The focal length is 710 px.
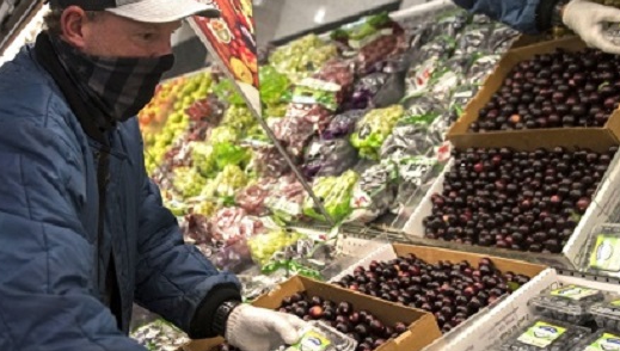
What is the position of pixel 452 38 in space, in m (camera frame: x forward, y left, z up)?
(3.90, -0.76, 0.73)

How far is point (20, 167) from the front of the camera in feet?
3.89

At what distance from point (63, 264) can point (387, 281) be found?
4.58ft

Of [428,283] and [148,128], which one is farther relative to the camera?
[148,128]

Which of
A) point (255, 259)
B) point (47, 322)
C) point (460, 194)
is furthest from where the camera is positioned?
point (255, 259)

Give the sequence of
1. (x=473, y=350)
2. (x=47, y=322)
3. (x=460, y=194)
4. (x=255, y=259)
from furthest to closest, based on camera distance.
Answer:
(x=255, y=259), (x=460, y=194), (x=473, y=350), (x=47, y=322)

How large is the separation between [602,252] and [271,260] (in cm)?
155

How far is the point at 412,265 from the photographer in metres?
2.48

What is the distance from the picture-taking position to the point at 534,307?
2.06m

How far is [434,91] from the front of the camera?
368 cm

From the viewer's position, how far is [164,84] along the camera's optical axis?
6621 millimetres

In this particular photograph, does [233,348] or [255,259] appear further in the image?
[255,259]

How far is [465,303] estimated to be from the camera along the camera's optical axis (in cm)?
209

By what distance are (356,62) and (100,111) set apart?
306 cm

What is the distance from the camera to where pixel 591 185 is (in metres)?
2.40

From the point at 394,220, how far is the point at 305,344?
1397 millimetres

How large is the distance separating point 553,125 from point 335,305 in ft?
3.57

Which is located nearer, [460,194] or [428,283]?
[428,283]

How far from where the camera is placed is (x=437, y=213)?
2860 millimetres

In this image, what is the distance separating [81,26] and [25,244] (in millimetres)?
533

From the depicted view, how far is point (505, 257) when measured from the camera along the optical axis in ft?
7.97

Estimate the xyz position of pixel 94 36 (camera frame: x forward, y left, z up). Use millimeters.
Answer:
(1458, 445, 288)

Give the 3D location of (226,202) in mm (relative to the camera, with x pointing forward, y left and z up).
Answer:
(4302, 509, -163)
